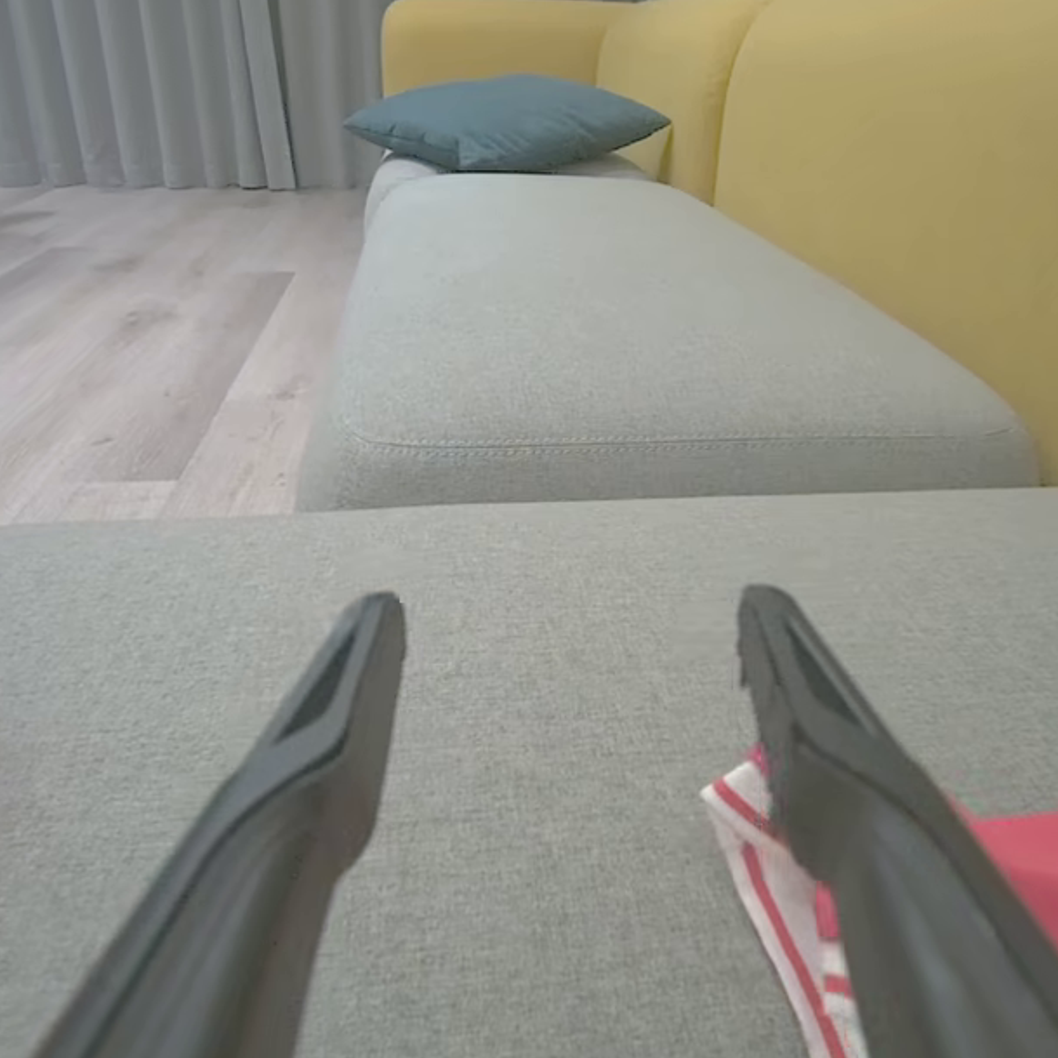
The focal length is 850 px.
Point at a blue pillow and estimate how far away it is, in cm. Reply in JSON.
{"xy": [516, 120], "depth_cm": 155.2}
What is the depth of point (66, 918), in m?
0.211
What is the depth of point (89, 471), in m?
1.230
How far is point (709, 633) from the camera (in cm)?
31.7
